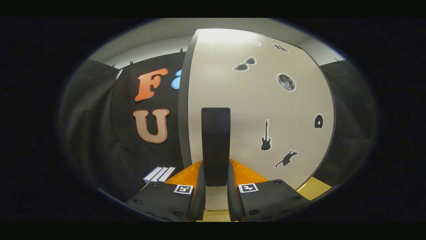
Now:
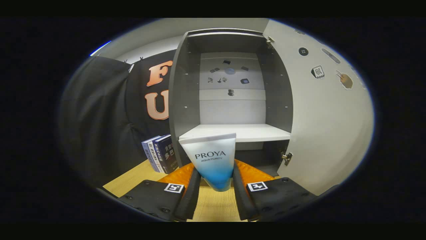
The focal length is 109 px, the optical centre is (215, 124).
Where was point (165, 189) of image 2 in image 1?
on the gripper
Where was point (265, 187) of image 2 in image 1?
on the gripper
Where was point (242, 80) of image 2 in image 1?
hidden
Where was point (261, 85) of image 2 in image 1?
hidden
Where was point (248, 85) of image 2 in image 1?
hidden
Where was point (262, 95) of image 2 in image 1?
hidden
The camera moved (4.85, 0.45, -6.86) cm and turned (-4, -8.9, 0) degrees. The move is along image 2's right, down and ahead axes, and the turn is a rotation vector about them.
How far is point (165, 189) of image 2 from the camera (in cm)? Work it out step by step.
Match in image 1: it moves with the camera, so can't triangulate
Estimated depth ≈ 5.9 cm
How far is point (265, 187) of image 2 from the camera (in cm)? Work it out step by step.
Match in image 1: it moves with the camera, so can't triangulate
Estimated depth ≈ 6.0 cm
